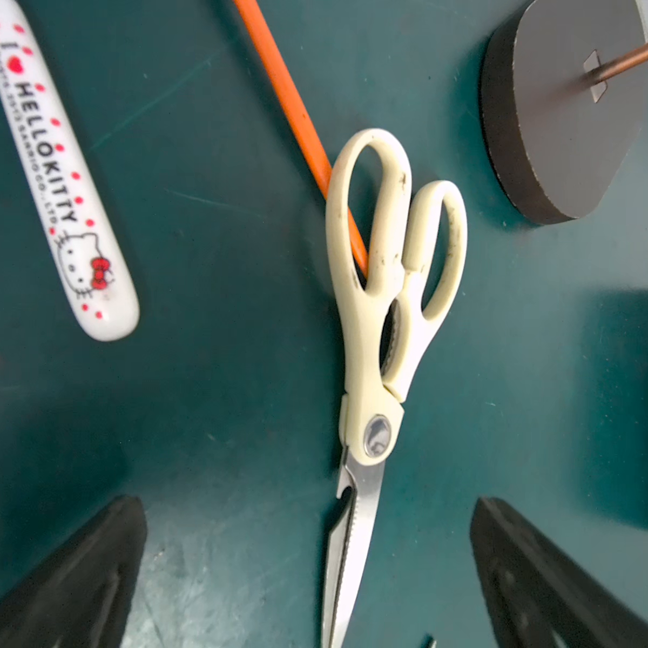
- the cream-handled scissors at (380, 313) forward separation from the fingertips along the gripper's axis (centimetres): 6
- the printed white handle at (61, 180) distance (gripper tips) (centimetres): 10
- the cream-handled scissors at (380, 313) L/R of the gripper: right
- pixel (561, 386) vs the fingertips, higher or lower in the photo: higher
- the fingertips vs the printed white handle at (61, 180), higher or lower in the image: lower
